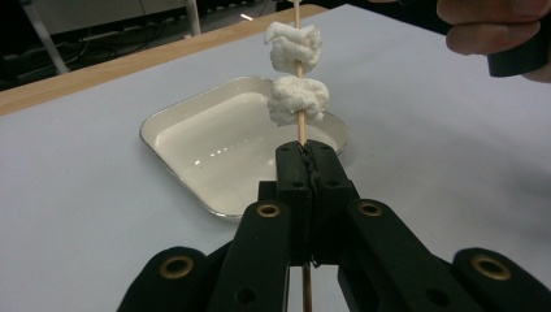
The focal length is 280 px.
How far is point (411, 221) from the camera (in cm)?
21.4
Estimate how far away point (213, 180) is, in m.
0.237
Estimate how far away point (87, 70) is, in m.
0.401
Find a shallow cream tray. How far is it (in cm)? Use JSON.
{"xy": [213, 135], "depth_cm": 27.5}
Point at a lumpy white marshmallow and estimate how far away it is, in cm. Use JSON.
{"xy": [295, 42], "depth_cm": 9.9}
